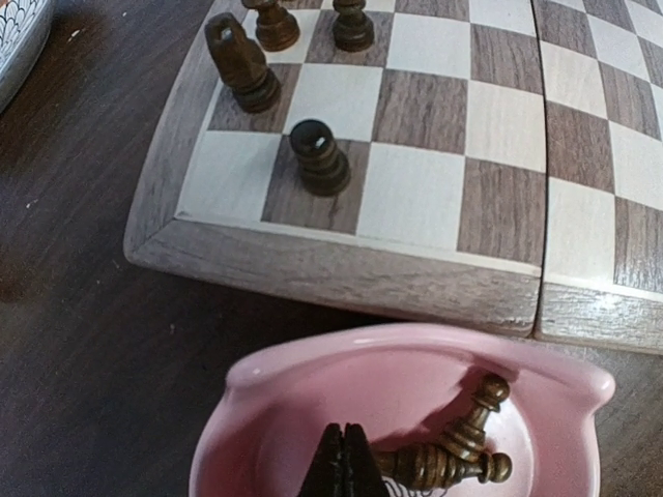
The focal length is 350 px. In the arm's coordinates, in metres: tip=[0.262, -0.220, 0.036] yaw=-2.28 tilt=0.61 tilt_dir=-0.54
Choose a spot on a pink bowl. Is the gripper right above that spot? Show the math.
Pink bowl: at (399, 380)
Going straight down, the gripper lands at: (350, 424)
Offset right in the image ≈ 0.015 m
Offset up in the image ≈ 0.016 m
Image right, in the arm's axes = (cos(yaw), sin(yaw)) = (cos(-2.28), sin(-2.28)) = (-0.651, -0.759)
Image up, in the arm's axes = (-sin(yaw), cos(yaw)) = (0.759, -0.651)
Move = offset right · image right + offset up · image up = 0.015 · (-0.651, -0.759) + 0.016 · (0.759, -0.651) = (0.002, -0.022) m
New position = tip + move = (0.262, -0.220) + (0.002, -0.022) = (0.264, -0.242) m
Length of the move = √(0.002² + (-0.022)²) = 0.022 m
Lined up (within 0.02 m)? 0.022 ≥ 0.02, so no
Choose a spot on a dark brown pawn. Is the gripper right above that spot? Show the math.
Dark brown pawn: at (353, 30)
Going straight down, the gripper lands at: (350, 424)
Offset right in the image ≈ 0.004 m
Offset up in the image ≈ 0.133 m
Image right, in the arm's axes = (cos(yaw), sin(yaw)) = (cos(-2.28), sin(-2.28)) = (-0.651, -0.759)
Image up, in the arm's axes = (-sin(yaw), cos(yaw)) = (0.759, -0.651)
Move = offset right · image right + offset up · image up = 0.004 · (-0.651, -0.759) + 0.133 · (0.759, -0.651) = (0.098, -0.090) m
New position = tip + move = (0.262, -0.220) + (0.098, -0.090) = (0.360, -0.310) m
Length of the move = √(0.098² + (-0.090)²) = 0.133 m
Lined up (within 0.02 m)? 0.133 ≥ 0.02, so no
